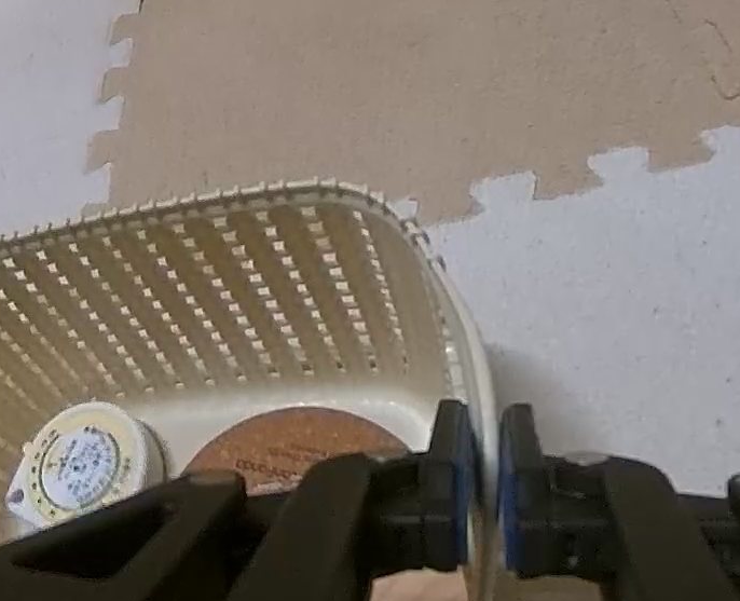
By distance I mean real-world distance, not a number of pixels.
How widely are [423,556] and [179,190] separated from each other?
0.914 ft

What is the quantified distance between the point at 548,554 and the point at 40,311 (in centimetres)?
19.8

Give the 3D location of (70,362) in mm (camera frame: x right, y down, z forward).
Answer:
(-106, 23, 269)

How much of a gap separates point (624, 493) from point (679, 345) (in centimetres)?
18.7

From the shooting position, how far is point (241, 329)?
0.833ft

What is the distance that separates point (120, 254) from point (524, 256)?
0.479ft

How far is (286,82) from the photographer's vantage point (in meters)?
0.371

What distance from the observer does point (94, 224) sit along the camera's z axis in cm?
21.5

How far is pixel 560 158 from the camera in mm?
312

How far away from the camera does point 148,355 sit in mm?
266

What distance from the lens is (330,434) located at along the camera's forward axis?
25.8cm

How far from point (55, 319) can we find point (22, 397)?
5.0 centimetres

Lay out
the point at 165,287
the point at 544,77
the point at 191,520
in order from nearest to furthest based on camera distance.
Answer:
the point at 191,520 → the point at 165,287 → the point at 544,77

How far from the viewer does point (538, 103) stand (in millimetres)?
329

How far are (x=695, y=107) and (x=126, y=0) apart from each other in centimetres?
32.9

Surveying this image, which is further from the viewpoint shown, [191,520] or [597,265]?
[597,265]

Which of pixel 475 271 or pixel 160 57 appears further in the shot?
pixel 160 57

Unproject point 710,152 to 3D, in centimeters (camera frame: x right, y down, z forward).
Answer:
(13.5, -5.8, 29.6)

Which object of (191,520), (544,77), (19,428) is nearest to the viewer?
(191,520)

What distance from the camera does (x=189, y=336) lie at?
0.257 metres

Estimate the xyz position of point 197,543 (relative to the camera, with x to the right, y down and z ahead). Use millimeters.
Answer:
(-17, 23, 74)

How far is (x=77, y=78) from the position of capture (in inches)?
16.31
